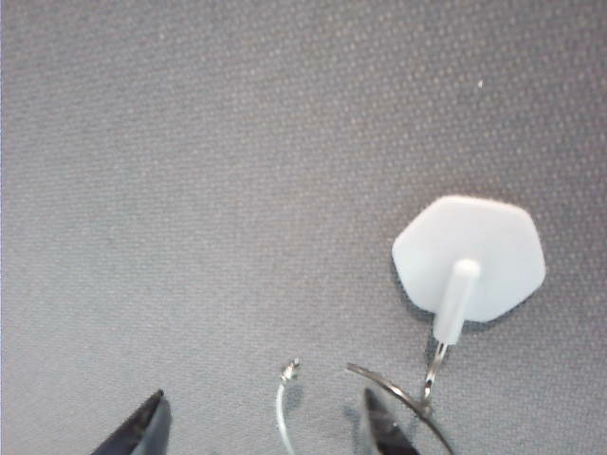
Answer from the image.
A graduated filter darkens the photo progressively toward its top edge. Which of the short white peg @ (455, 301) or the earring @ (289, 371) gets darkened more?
The short white peg
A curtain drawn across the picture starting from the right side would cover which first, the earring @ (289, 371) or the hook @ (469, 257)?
The hook
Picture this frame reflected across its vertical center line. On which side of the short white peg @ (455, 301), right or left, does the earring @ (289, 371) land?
Right
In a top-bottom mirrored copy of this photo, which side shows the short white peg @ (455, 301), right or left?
Right
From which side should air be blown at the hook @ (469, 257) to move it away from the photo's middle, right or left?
Left
